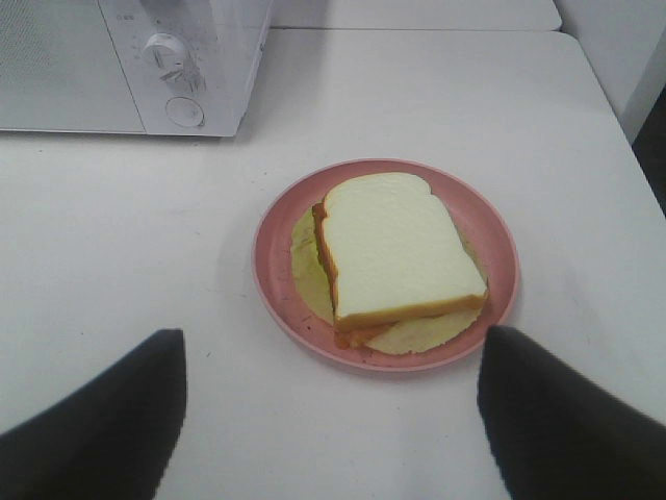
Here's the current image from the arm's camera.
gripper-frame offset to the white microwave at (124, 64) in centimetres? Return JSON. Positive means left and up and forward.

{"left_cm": 17.8, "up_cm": 4.4, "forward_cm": 39.3}

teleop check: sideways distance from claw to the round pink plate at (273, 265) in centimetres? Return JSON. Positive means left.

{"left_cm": 4.3}

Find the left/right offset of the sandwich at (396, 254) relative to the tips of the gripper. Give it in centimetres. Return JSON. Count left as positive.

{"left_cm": -5.2}

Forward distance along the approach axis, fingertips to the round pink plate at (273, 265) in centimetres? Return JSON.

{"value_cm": 28.9}

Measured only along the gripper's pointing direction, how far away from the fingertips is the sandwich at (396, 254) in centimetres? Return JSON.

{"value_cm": 24.8}

